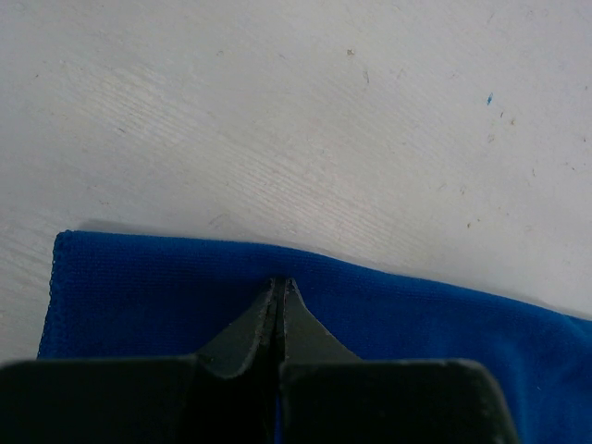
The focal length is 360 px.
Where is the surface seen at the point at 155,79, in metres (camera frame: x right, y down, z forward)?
(-0.055, -0.055, 0.134)

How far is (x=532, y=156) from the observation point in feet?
0.62

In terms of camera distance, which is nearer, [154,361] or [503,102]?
[154,361]

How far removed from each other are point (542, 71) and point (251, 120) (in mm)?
158

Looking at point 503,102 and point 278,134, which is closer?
point 278,134

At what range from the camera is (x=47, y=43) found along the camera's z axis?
0.12 m

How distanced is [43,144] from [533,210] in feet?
0.75

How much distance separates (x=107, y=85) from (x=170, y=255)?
6.6cm

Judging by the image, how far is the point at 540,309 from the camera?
0.19 metres

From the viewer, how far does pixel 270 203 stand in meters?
0.15

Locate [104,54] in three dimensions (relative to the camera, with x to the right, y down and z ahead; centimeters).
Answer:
(-7.1, -6.1, 12.8)

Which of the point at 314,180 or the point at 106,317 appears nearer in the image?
the point at 106,317

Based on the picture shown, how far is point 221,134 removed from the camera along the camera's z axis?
143 millimetres

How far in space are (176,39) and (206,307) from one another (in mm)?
103

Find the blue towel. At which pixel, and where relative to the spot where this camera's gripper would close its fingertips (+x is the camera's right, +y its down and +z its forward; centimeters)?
[416,314], offset (6.2, 1.8, 2.2)

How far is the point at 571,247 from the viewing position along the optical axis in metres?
0.20

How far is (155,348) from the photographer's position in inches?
5.40

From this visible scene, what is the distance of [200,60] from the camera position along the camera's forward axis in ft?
0.45
